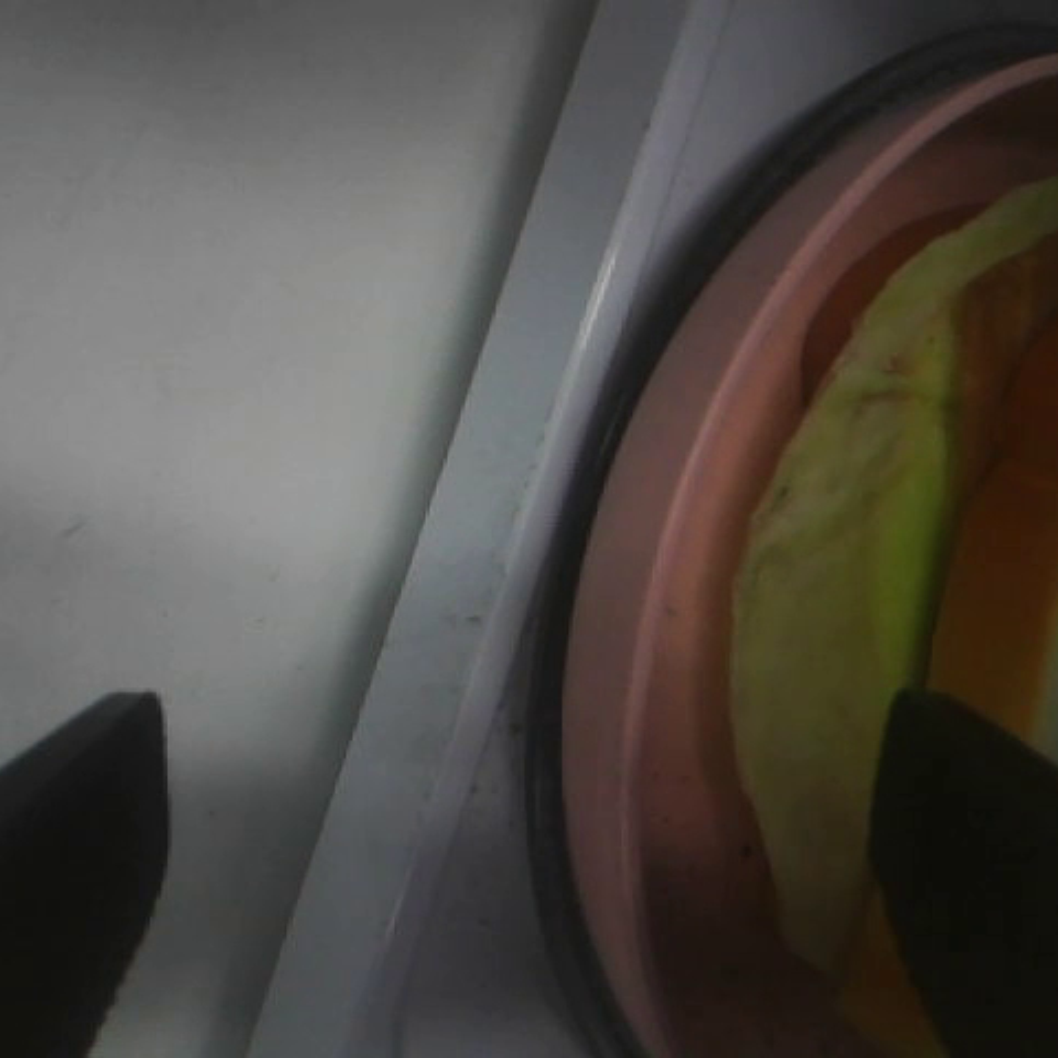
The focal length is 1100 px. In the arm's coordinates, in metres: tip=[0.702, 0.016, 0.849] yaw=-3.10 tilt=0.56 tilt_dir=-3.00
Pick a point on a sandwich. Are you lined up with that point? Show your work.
Sandwich: at (1056, 552)
Going straight down, the gripper lands at: (225, 517)
Offset right in the image ≈ 0.110 m
Offset up in the image ≈ 0.000 m
Image right, in the arm's axes = (cos(yaw), sin(yaw)) = (cos(-3.10), sin(-3.10)) = (-0.999, -0.042)
Image up, in the arm's axes = (-sin(yaw), cos(yaw)) = (0.042, -0.999)
Move = offset right * image right + offset up * image up = 0.110 * (-0.999, -0.042) + 0.000 * (0.042, -0.999) = (-0.110, -0.005) m
Goal = tip + move = (0.702, 0.016) + (-0.110, -0.005) = (0.592, 0.011) m
Length of the move = sqrt((-0.110)^2 + (-0.005)^2) = 0.110 m
Lined up (within 0.02 m)? 0.110 >= 0.02, so no
